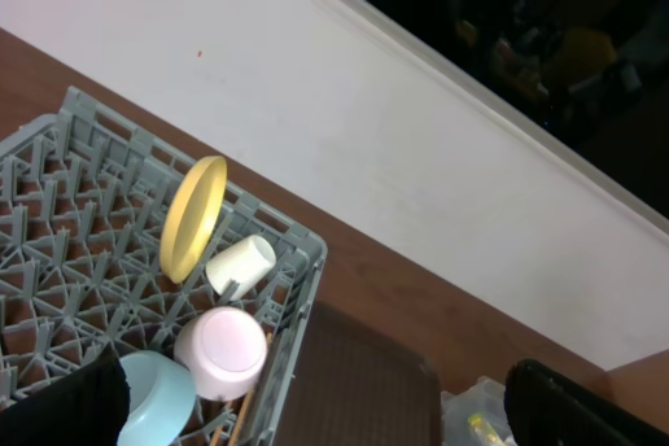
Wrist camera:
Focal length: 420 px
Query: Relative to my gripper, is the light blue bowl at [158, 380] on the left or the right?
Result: left
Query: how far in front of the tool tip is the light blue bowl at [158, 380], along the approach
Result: 9.8 inches
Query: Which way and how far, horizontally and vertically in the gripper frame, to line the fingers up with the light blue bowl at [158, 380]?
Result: 6.2 inches to the left, then 9.9 inches down
